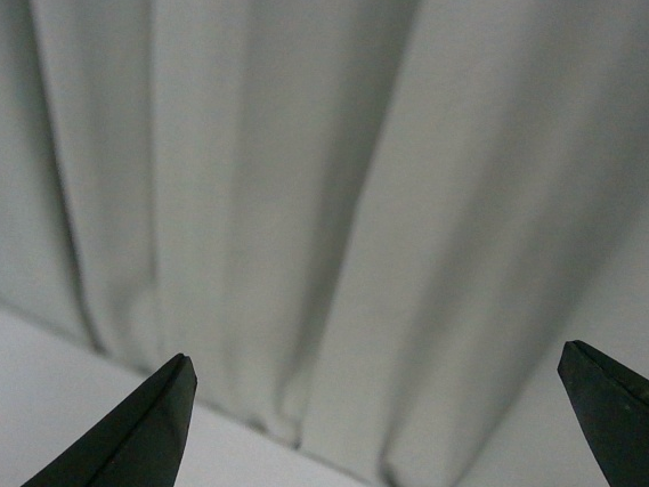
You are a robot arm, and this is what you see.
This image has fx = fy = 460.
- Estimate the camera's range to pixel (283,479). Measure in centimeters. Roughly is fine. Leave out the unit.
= 41
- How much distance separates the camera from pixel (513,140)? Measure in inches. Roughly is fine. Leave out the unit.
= 9
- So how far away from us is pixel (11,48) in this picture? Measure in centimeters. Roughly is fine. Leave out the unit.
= 32
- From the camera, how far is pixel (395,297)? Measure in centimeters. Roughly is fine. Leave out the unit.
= 28
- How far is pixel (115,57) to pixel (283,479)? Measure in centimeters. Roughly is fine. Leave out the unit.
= 37
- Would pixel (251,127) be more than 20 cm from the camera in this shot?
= yes
